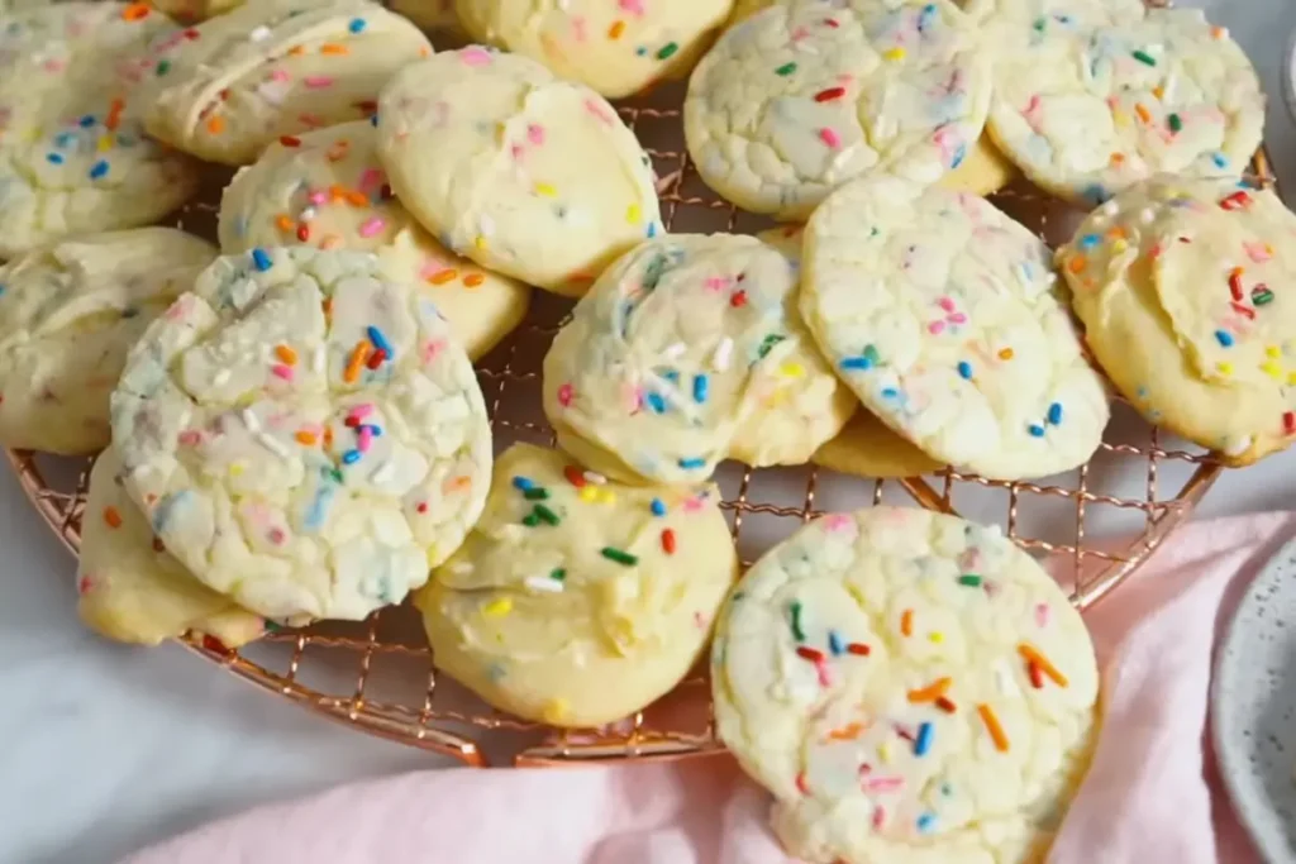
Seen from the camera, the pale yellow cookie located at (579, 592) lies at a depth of 0.333 metres.
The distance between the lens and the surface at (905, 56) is 0.377 metres.
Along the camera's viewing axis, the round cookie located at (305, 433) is 0.333 metres out.
